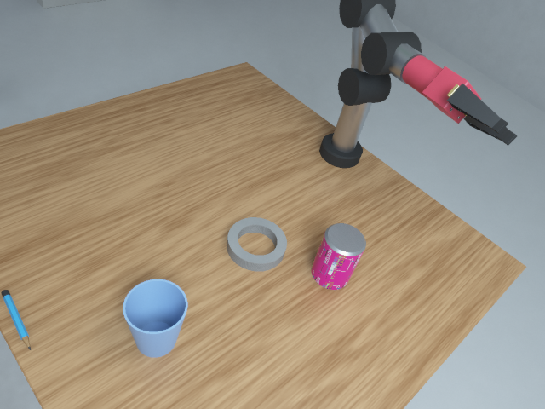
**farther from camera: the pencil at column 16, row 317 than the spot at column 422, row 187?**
no

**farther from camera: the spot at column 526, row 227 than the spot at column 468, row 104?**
yes

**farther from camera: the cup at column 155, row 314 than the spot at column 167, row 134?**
no

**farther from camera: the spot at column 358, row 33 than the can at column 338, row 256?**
yes

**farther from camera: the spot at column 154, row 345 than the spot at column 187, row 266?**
no

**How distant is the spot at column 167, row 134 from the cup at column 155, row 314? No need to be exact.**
496mm

